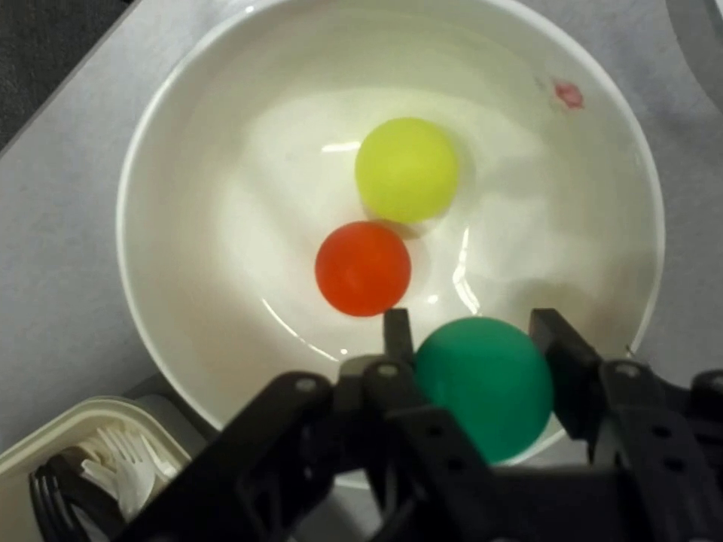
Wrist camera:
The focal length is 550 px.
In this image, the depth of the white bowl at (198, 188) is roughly 210 mm.
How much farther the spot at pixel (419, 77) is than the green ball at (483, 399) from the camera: 60 mm.
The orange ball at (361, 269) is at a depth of 224 mm.
